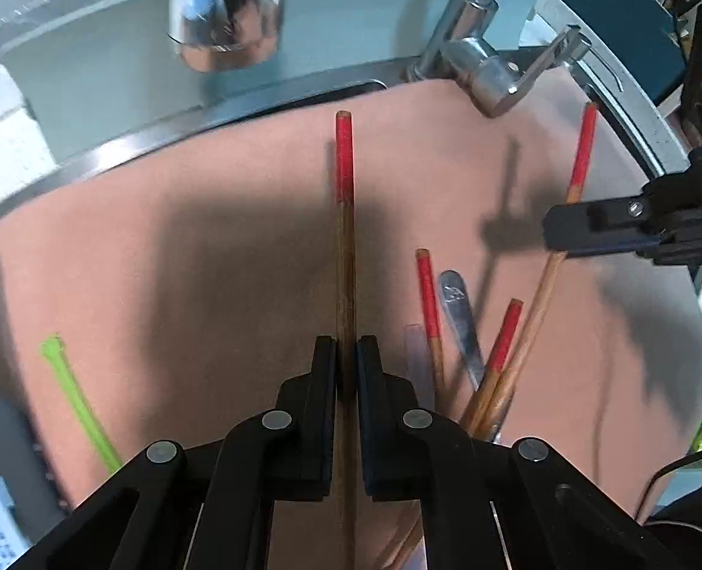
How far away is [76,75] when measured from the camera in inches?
5.95

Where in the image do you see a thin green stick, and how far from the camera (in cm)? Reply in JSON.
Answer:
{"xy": [73, 400], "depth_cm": 14.1}

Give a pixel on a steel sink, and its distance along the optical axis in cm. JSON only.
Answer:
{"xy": [122, 48], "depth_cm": 15.6}

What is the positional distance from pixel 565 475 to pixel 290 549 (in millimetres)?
142

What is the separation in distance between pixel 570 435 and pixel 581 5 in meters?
0.586

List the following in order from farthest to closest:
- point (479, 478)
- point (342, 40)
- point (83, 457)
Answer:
point (342, 40) → point (83, 457) → point (479, 478)

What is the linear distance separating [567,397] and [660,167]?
1.359ft

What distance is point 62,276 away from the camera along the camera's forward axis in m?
0.156

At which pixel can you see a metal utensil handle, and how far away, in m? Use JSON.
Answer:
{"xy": [459, 314], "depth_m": 0.195}

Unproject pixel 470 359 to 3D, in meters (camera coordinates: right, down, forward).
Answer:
(0.063, 0.040, 0.188)

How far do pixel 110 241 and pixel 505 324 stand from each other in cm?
22.2

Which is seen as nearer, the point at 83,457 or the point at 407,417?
the point at 407,417

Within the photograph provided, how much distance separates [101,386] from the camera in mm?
147

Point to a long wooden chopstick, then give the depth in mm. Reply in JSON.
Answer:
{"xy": [344, 224], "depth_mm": 142}

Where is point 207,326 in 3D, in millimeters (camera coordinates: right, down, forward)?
(-67, 21, 167)

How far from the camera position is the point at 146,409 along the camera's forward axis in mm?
149

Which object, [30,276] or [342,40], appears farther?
[342,40]

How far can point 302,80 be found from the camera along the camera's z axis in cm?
25.9

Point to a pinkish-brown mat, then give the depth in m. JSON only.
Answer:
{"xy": [183, 242], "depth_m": 0.176}

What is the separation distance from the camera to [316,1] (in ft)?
0.657

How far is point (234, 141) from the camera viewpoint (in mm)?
197

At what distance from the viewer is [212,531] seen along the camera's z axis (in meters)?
0.047
